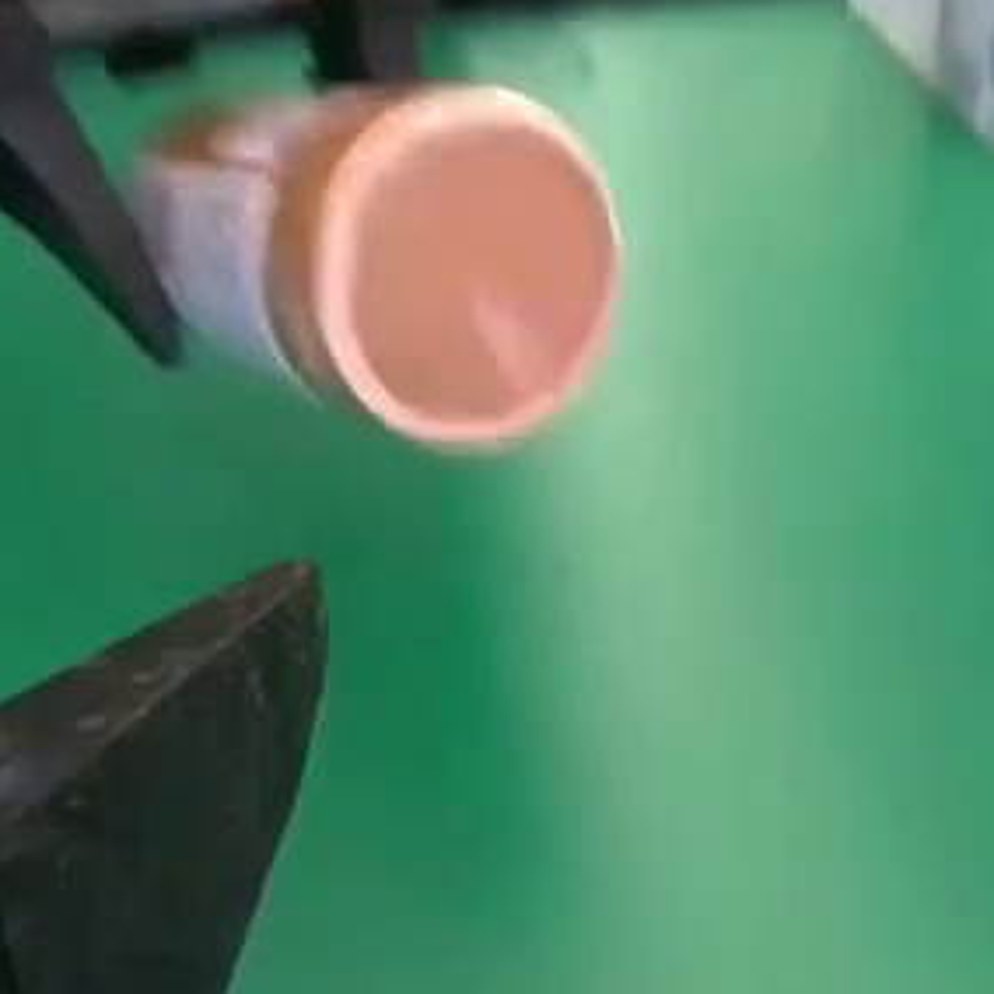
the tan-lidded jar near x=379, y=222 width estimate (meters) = 0.051
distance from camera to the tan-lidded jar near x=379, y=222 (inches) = 6.9
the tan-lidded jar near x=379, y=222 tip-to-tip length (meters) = 0.085
